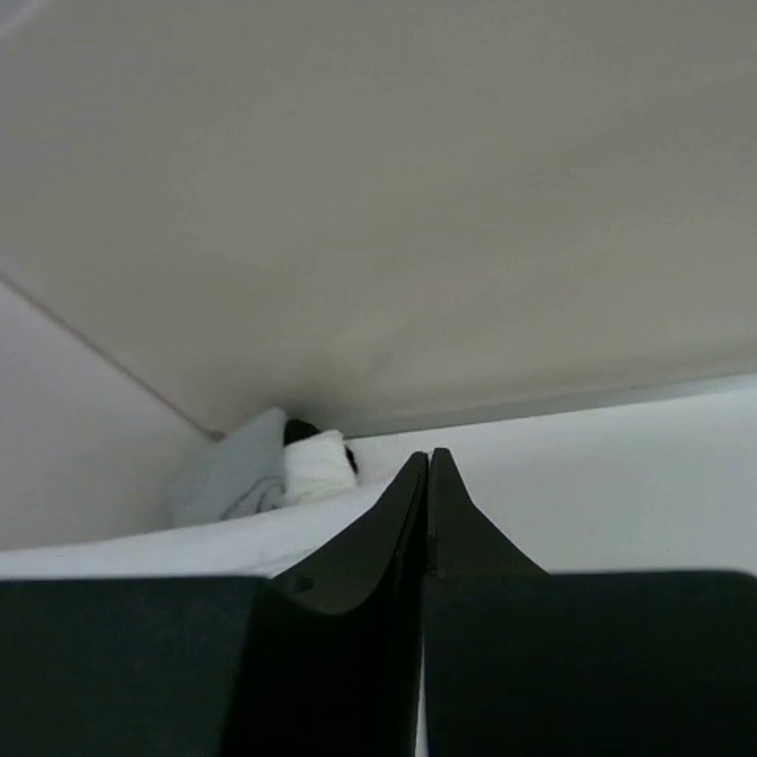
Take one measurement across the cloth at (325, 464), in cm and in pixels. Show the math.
Actual size ≈ 7.9 cm
Edges: (286, 478), (349, 457)
Size in the image = √((349 - 286)² + (478 - 457)²) = 66 px
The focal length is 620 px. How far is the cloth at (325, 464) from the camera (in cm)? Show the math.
Distance from the camera = focal length · actual size / size in the image = 620 · 7.9 / 66 = 74.2 cm
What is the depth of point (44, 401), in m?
0.799
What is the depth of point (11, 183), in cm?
59.5
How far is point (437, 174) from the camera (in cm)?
49.5
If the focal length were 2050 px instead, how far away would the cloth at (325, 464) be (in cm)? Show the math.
Distance from the camera = focal length · actual size / size in the image = 2050 · 7.9 / 66 = 245.4 cm
